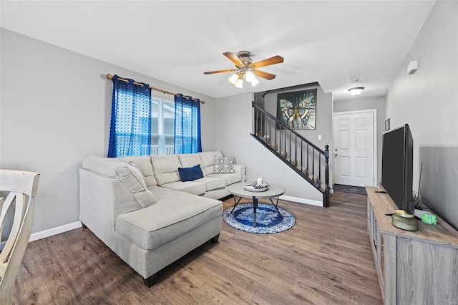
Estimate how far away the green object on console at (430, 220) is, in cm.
127.9
